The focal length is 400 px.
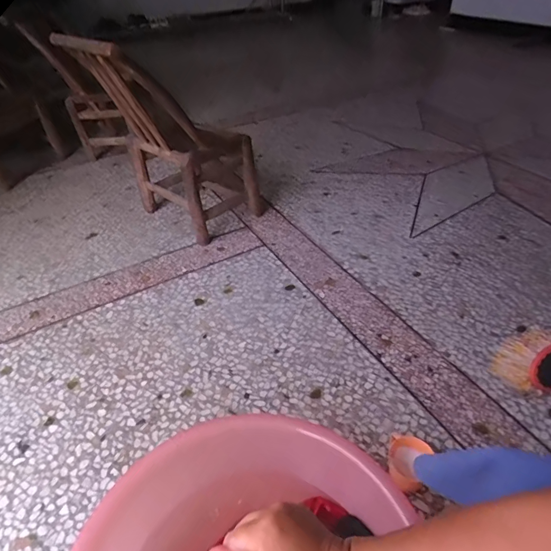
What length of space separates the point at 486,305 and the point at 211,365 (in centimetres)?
75.9

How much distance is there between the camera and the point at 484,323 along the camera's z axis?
1059 mm

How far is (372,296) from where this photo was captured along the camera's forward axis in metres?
1.164

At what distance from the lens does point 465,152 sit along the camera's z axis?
171.9 centimetres

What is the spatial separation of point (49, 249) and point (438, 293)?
4.333ft

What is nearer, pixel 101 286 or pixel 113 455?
pixel 113 455

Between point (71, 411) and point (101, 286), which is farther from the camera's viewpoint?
point (101, 286)

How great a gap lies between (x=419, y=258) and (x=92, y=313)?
1.008 m

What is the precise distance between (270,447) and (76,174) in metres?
1.737

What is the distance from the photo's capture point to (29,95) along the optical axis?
2.167 m

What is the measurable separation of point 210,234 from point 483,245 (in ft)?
3.013

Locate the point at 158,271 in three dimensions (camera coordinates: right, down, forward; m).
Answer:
(-0.382, -0.015, 1.312)

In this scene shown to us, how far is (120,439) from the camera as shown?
86.1 centimetres

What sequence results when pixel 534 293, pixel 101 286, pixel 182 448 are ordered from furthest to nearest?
pixel 101 286, pixel 534 293, pixel 182 448

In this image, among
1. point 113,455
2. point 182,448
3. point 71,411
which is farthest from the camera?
point 71,411

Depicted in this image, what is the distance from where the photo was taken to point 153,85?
3.521 feet

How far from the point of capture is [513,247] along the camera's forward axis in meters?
1.277

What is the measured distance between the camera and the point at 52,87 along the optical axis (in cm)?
216.9

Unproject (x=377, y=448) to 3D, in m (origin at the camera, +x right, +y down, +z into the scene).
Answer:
(0.209, 0.353, 0.821)

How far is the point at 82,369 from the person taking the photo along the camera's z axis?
101.0cm

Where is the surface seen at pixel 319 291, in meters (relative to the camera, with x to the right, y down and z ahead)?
(0.130, 0.048, 1.196)

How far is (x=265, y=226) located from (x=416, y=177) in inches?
26.18

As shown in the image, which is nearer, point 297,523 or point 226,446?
point 297,523
